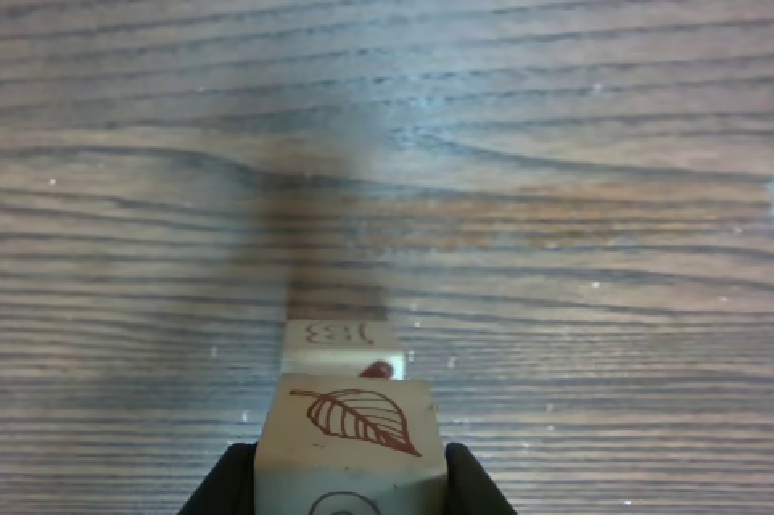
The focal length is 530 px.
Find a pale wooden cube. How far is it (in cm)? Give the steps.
Pixel: (349, 459)
Edges: (255, 477), (446, 477)
Apparent size = 446 - 255 = 191 px
Physical size ≈ 2.9 cm
Depth = focal length × physical size / apparent size = 530 × 2.9 / 191 = 8.0 cm
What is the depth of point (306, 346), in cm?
13.2
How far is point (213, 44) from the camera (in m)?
0.14
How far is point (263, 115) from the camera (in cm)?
14.3
